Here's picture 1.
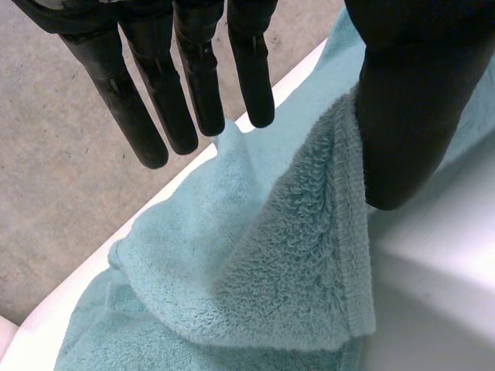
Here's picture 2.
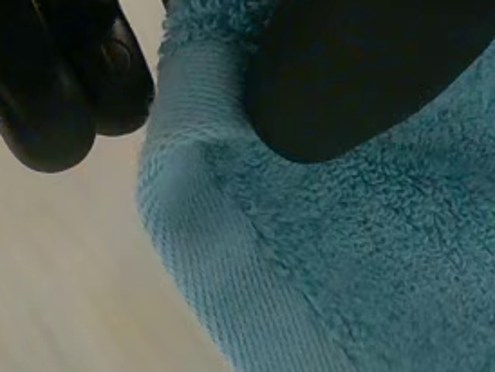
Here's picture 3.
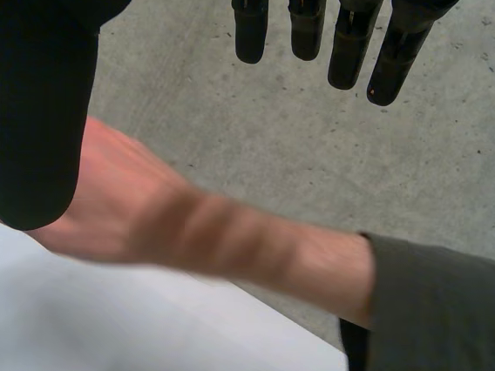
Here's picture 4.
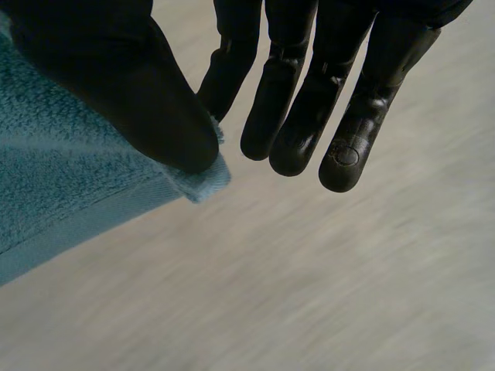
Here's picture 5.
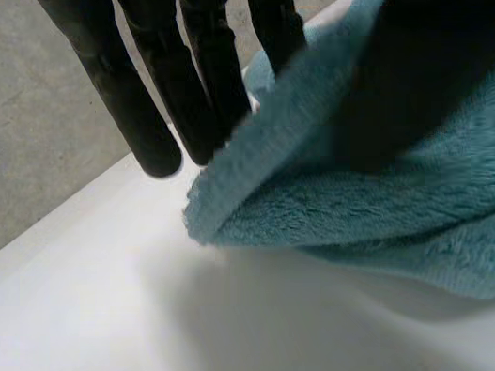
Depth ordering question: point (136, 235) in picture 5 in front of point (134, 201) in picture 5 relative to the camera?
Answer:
yes
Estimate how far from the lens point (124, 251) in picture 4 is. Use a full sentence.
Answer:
The distance from the camera to point (124, 251) in picture 4 is 529 millimeters.
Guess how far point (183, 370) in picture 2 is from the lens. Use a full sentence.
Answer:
Point (183, 370) in picture 2 appears at a camera distance of 534 millimeters.
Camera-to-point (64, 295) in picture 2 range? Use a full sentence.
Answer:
The distance from the camera to point (64, 295) in picture 2 is 542 millimeters.
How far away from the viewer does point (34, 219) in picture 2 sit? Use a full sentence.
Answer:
Measured from the camera, point (34, 219) in picture 2 is 553 millimeters away.
